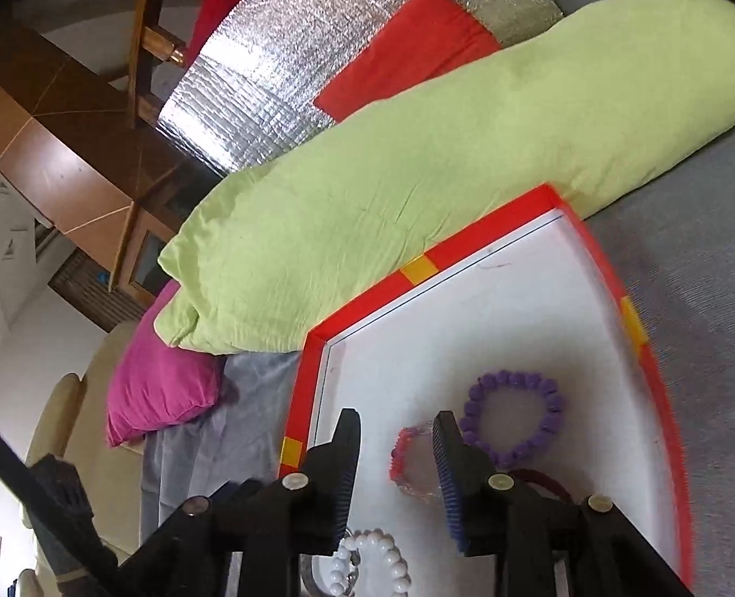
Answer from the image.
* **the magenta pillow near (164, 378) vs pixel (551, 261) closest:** Pixel (551, 261)
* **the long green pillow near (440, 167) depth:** 22.8 centimeters
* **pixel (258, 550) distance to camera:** 5.3 centimeters
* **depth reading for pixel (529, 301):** 18.6 centimeters
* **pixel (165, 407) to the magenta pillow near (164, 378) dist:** 5.8 centimeters
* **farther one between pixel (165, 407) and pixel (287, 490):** Pixel (165, 407)
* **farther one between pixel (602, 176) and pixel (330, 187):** Pixel (330, 187)
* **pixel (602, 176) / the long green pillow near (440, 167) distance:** 11.6 centimeters
